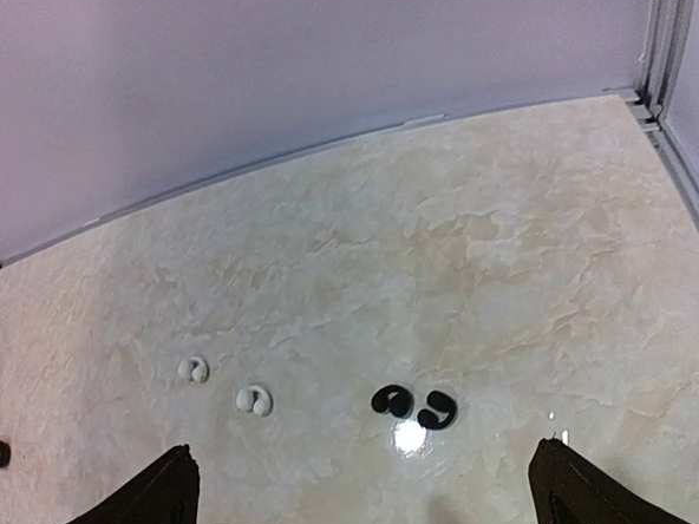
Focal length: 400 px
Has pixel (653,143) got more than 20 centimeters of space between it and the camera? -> Yes.
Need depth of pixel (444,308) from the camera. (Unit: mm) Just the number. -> 290
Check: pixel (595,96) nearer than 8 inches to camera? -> No.
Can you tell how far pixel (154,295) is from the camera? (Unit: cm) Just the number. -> 40.1
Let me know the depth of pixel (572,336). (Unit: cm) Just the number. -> 24.6
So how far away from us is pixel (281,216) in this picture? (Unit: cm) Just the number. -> 38.9
